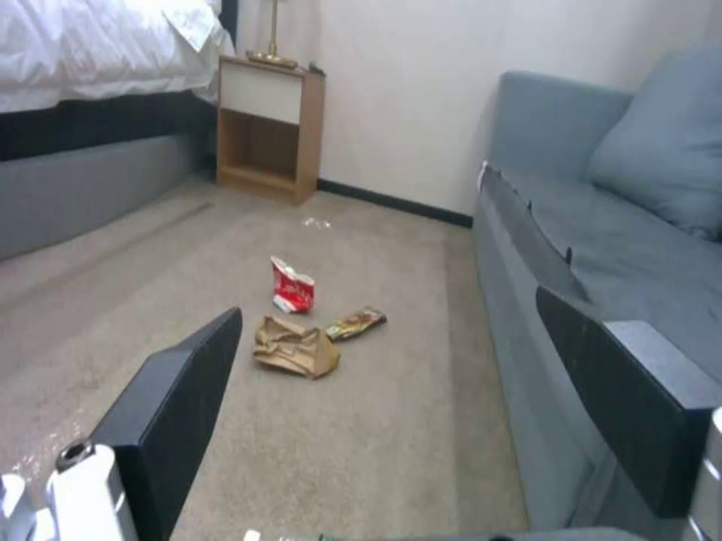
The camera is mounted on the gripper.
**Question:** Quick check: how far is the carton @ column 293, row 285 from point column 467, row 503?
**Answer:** 56.8 cm

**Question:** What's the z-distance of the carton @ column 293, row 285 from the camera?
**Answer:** 96.5 cm

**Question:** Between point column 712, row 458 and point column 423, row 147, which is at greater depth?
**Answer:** point column 423, row 147

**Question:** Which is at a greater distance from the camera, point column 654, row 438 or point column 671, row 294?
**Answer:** point column 671, row 294

